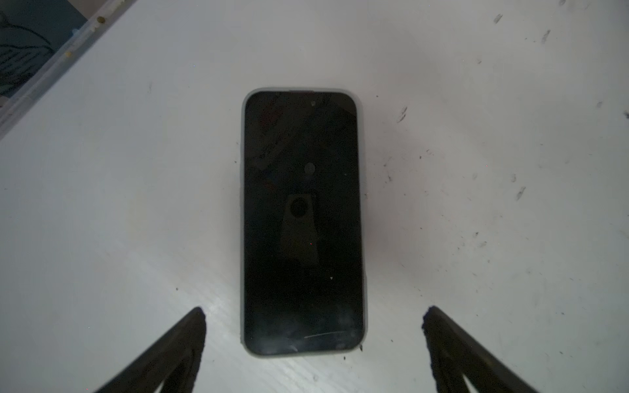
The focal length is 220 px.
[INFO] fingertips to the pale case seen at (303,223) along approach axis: 5.3 centimetres
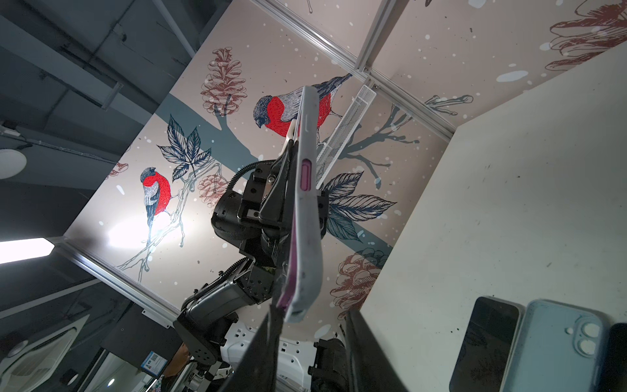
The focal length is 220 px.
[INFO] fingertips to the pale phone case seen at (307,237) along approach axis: 1.6 centimetres
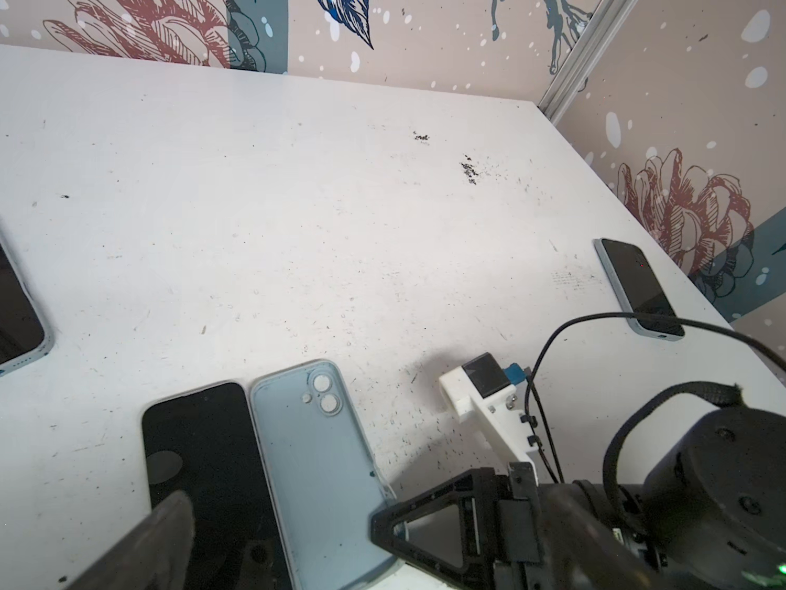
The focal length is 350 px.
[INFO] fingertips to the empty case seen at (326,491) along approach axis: 11.3 centimetres
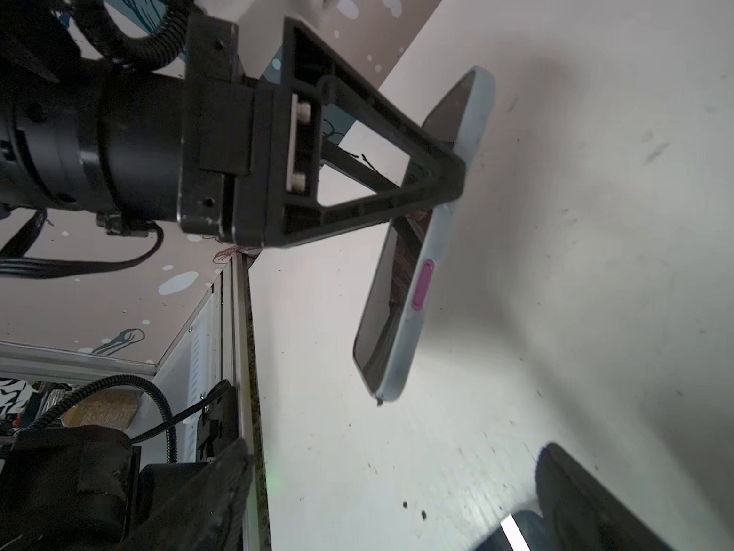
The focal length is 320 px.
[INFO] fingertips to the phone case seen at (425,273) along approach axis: 5.9 centimetres
